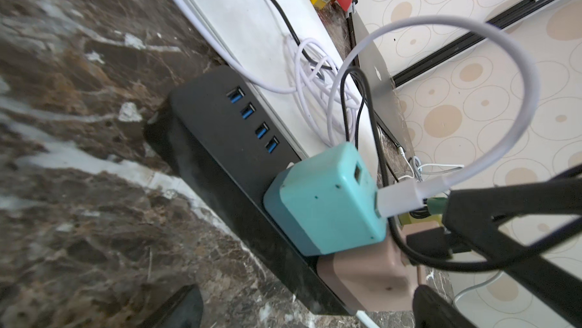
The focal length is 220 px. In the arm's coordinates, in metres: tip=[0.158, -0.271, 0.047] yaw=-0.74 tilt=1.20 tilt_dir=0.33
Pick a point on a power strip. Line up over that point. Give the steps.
Power strip: at (212, 141)
Spot straight below the gripper: (245, 297)
Offset right in the image ≈ -0.048 m
Offset up in the image ≈ 0.058 m
Image right, in the arm's axes = (cos(yaw), sin(yaw)) = (cos(-0.74), sin(-0.74)) = (0.738, -0.674)
Image up, in the arm's axes = (-sin(yaw), cos(yaw)) = (0.674, 0.738)
Move = offset right × image right + offset up × image up = -0.048 × (0.738, -0.674) + 0.058 × (0.674, 0.738) = (0.004, 0.075) m
New position = tip + move = (0.158, -0.271) + (0.004, 0.075) = (0.162, -0.196) m
Length of the move = √(0.004² + 0.075²) = 0.075 m
Lined up before the move (within 0.02 m)? 0.075 ≥ 0.02, so no
